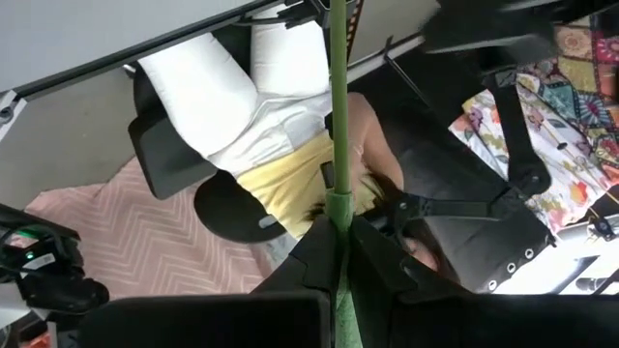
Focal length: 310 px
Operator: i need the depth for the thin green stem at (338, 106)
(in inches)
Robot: 4.1
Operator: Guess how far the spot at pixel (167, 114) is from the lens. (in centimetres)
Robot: 72.5
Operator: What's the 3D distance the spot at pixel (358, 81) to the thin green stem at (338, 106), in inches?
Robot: 91.6
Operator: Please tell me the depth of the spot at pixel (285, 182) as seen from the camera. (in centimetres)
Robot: 92.5
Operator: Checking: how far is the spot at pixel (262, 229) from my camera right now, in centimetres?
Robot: 108.2
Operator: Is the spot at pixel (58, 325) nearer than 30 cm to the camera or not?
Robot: No
